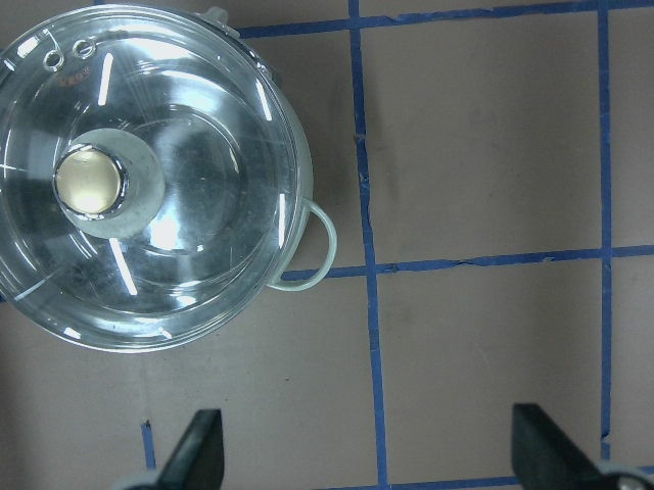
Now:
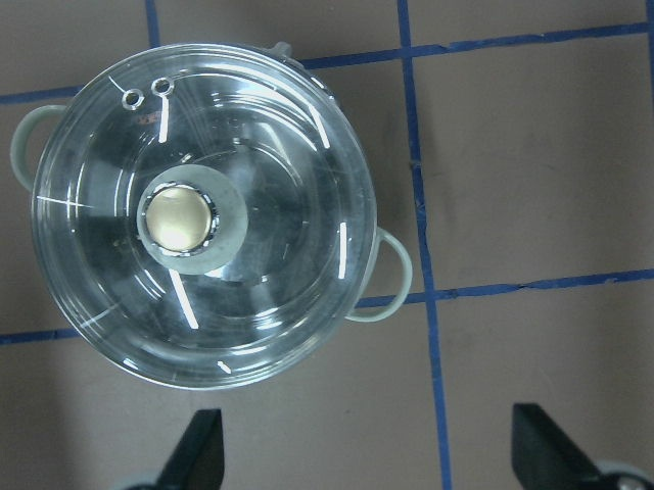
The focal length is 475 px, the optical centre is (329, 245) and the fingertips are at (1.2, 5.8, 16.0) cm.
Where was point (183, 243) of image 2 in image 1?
[93, 206]
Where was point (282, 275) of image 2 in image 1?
[218, 244]
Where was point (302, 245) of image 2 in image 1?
[234, 214]
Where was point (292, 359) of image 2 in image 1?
[215, 324]
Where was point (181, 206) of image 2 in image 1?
[91, 169]
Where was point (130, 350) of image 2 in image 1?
[66, 319]
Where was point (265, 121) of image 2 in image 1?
[201, 89]
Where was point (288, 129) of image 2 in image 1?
[221, 97]
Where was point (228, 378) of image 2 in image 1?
[160, 340]
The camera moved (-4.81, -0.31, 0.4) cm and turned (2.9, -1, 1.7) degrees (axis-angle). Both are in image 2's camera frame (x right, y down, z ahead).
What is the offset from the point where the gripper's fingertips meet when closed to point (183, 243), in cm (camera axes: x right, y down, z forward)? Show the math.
In image 1: (93, 206)
Lens distortion: small
Without the rotation = (93, 206) rotated by (-2.9, 1, -1.7) degrees = (103, 237)
Parallax in x = 103 - 183 = -80 px
Pixels from centre = 103 - 329 = -226 px
Depth = (focal length * move right - pixels from centre * move ahead) / parallax = (475 * (-4.81) - (-226) * 0.4) / (-80) = (-2284.75 - (-90.4)) / (-80) = -2194.35 / (-80) = 27.4 cm
Right of the camera = (x - centre x) * depth / focal length = (183 - 329) * 27.4 / 475 = -8.4 cm
Down from the camera = (y - centre y) * depth / focal length = (243 - 245) * 27.4 / 475 = -0.1 cm
From the fingertips = (right, down, depth) - fingertips = (-8.4, -0.1, 27.4) - (1.2, 5.8, 16.0) = (-9.6, -5.9, 11.4) cm
Between the fingers? no
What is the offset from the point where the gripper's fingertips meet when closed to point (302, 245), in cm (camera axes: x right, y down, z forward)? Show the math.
In image 1: (234, 214)
Lens distortion: small
Without the rotation = (234, 214) rotated by (-2.9, 1, -1.7) degrees = (242, 241)
Parallax in x = 242 - 302 = -60 px
Pixels from centre = 242 - 329 = -87 px
Depth = (focal length * move right - pixels from centre * move ahead) / parallax = (475 * (-4.81) - (-87) * 0.4) / (-60) = (-2284.75 - (-34.8)) / (-60) = -2249.95 / (-60) = 37.5 cm
Right of the camera = (x - centre x) * depth / focal length = (302 - 329) * 37.5 / 475 = -2.1 cm
Down from the camera = (y - centre y) * depth / focal length = (245 - 245) * 37.5 / 475 = 0.0 cm
From the fingertips = (right, down, depth) - fingertips = (-2.1, 0.0, 37.5) - (1.2, 5.8, 16.0) = (-3.3, -5.8, 21.5) cm
Between the fingers? no
